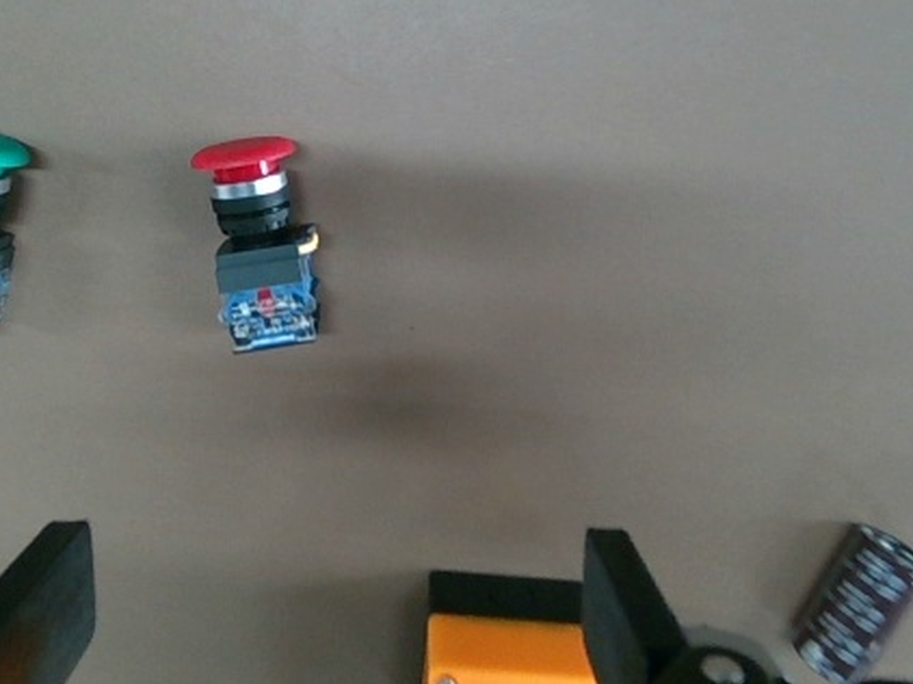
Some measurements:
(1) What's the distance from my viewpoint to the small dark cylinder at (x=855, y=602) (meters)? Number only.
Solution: 0.346
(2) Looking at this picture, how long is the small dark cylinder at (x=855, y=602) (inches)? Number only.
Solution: 2.6
